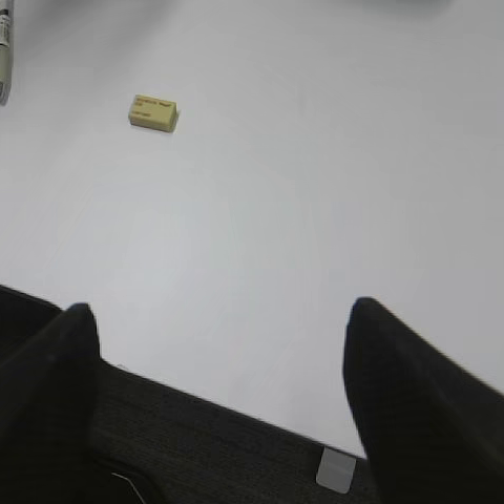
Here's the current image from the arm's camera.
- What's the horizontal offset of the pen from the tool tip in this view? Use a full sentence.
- Lining my fingers up with the pen takes a sideways move of 16.8 centimetres to the left.
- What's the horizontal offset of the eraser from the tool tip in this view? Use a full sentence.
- Lining my fingers up with the eraser takes a sideways move of 5.0 centimetres to the left.
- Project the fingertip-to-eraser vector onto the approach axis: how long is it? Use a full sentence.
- Along the gripper's pointing direction, the eraser lies ahead of the fingertips by 28.5 centimetres.
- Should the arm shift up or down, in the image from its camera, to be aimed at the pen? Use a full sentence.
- For the jaws to point directly at the pen, the camera frame direction is up.
